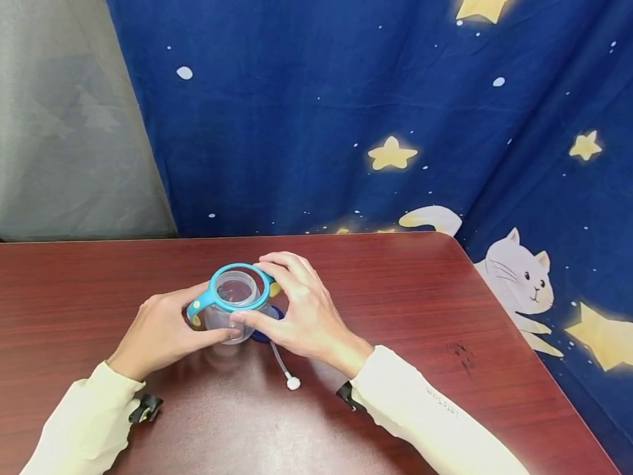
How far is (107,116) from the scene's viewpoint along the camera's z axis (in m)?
0.44

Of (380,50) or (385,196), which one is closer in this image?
(380,50)

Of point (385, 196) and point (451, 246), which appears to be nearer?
point (385, 196)

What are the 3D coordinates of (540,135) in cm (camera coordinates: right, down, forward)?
(36.4, -18.5, 55.2)

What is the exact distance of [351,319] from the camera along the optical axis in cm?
55.4

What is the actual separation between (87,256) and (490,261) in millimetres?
746

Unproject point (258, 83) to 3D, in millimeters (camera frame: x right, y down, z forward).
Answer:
(-75, -220, 417)

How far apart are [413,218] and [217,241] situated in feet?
1.35

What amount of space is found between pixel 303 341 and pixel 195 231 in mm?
374

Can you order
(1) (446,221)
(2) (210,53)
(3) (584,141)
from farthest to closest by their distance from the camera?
(1) (446,221) > (3) (584,141) > (2) (210,53)

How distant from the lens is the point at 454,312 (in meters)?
0.60

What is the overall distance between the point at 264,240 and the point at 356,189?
213 mm

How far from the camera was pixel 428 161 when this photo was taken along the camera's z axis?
0.59 meters

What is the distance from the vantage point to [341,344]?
1.145 feet

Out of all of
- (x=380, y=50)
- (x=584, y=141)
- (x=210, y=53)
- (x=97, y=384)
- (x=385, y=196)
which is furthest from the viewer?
(x=385, y=196)

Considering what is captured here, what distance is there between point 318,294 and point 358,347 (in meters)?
0.08

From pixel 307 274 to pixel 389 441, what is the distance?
27.5 centimetres

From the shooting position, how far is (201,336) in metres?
0.36

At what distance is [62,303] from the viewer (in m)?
0.48

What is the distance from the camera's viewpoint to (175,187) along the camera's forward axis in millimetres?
528

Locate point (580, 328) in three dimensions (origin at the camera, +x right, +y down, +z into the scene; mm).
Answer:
(378, 145, 488)

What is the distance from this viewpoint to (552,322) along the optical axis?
53.0cm

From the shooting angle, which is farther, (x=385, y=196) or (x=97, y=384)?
(x=385, y=196)
